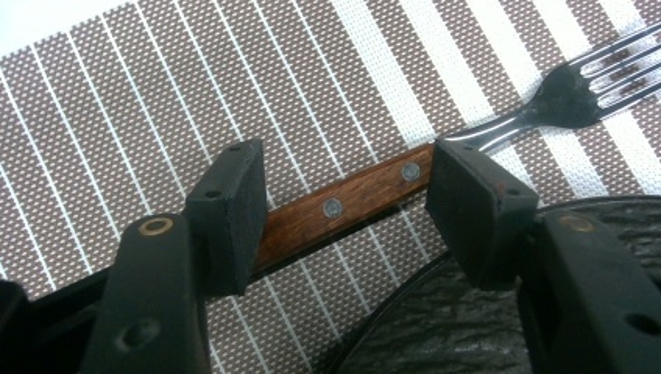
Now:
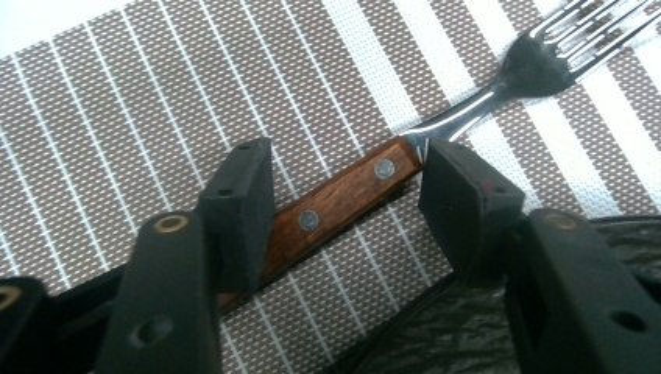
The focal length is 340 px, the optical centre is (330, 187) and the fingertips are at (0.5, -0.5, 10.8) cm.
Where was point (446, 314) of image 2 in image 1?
[445, 287]
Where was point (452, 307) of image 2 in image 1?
[451, 281]
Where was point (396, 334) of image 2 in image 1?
[398, 305]
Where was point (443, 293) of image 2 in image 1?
[442, 267]
